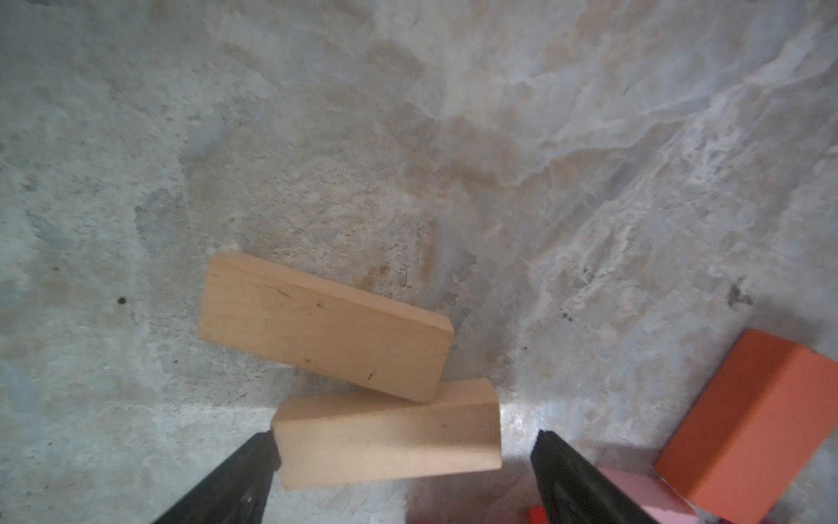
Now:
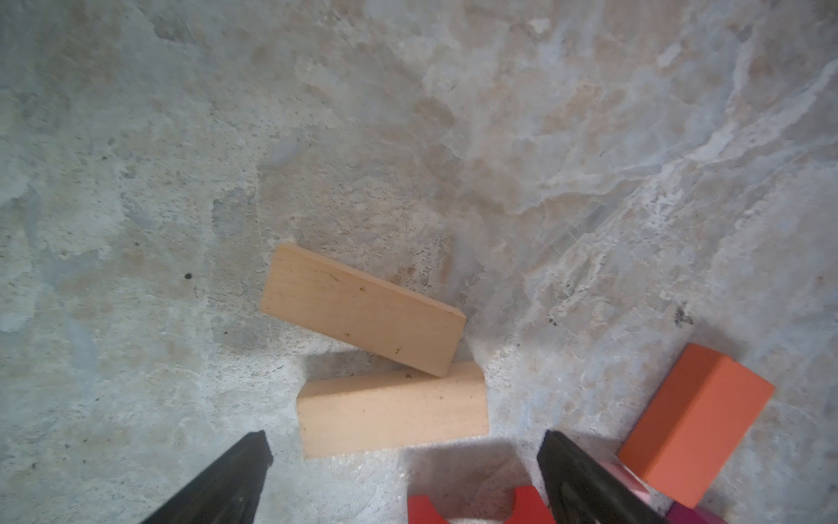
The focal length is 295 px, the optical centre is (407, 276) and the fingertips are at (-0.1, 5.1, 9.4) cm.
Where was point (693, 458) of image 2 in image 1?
[755, 470]
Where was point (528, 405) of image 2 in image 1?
[541, 416]
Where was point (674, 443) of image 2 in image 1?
[730, 455]
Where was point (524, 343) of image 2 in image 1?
[532, 345]
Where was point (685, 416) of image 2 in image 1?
[745, 422]
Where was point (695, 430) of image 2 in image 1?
[758, 438]
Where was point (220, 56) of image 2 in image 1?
[110, 18]
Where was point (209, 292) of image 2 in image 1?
[149, 317]
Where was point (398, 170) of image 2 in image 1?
[355, 144]
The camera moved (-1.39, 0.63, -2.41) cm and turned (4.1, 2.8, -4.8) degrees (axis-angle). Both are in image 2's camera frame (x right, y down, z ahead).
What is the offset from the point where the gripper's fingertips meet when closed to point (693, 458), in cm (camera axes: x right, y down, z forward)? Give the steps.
Same point in image 1: (755, 470)
Lens distortion: small
Without the rotation = (755, 470) rotated by (-4.1, -2.8, 4.8) degrees = (722, 519)
Shift in y = 519 − 458 = 61 px
Pixels from centre = 519 − 276 = 243 px
Depth = (focal length × move down − pixels from centre × move ahead) ÷ shift = (295 × 0.63 − 243 × (-2.41)) ÷ 61 = (185.85 − (-585.63)) ÷ 61 = 771.48 ÷ 61 = 12.6 cm
Right of the camera ≈ 12.3 cm
Down from the camera ≈ 7.2 cm
Offset = (right, down, depth) − fingertips = (12.3, 7.2, 12.6) − (-0.1, 5.1, 9.4) = (12.4, 2.1, 3.2) cm
Between the fingers? no
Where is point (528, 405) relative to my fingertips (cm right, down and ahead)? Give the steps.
Same point in image 1: (541, 416)
Lens distortion: small
Without the rotation = (541, 416) rotated by (-4.1, -2.8, 4.8) degrees = (516, 450)
Shift in y = 450 − 405 = 45 px
Pixels from centre = 450 − 276 = 174 px
Depth = (focal length × move down − pixels from centre × move ahead) ÷ shift = (295 × 0.63 − 174 × (-2.41)) ÷ 45 = (185.85 − (-419.34)) ÷ 45 = 605.19 ÷ 45 = 13.4 cm
Right of the camera ≈ 5.5 cm
Down from the camera ≈ 5.5 cm
Offset = (right, down, depth) − fingertips = (5.5, 5.5, 13.4) − (-0.1, 5.1, 9.4) = (5.6, 0.4, 4.0) cm
Between the fingers? no
